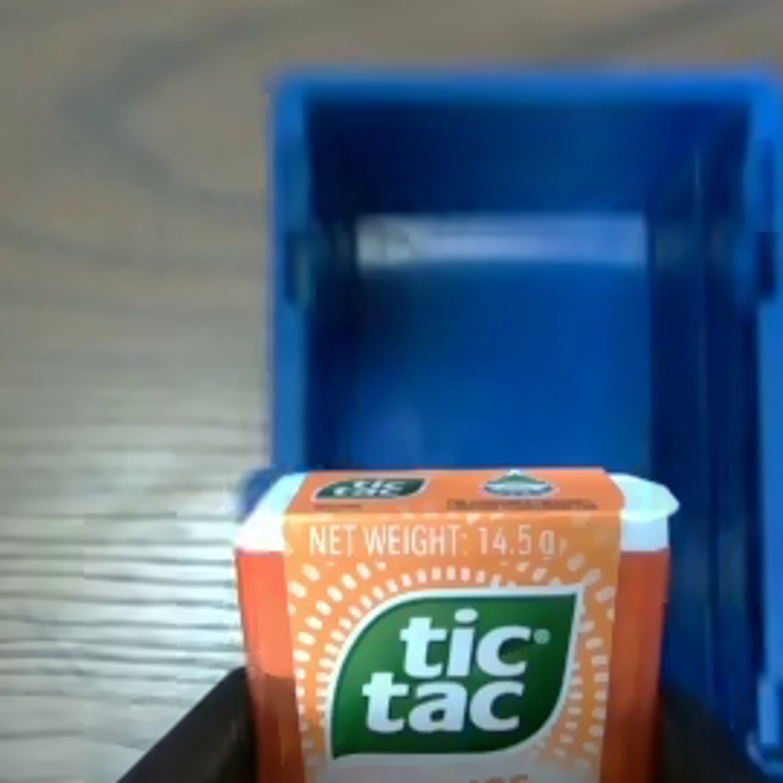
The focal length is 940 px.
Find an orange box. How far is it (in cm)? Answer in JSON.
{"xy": [450, 590], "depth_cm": 7.5}
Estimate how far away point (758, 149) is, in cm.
17.7
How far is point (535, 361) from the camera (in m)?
0.254
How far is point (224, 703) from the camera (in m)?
0.088
